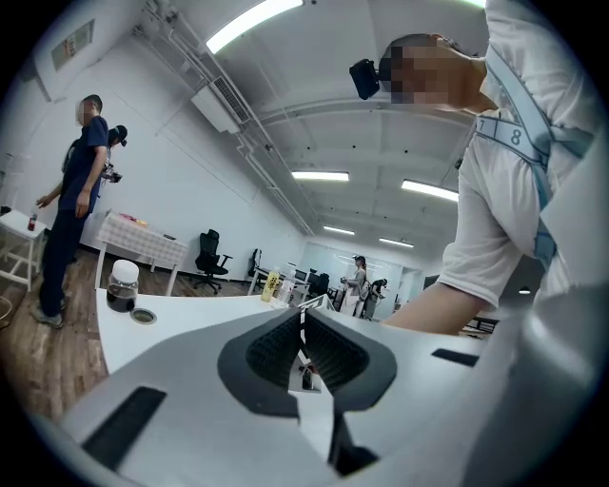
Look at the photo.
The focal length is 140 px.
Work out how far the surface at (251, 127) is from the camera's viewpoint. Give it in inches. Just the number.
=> 91.5
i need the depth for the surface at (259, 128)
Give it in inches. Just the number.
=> 97.6
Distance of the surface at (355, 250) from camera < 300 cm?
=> nope
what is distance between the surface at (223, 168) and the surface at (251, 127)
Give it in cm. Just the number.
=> 103.0
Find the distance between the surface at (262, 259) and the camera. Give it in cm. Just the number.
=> 438.4
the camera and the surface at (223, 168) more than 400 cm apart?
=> nope
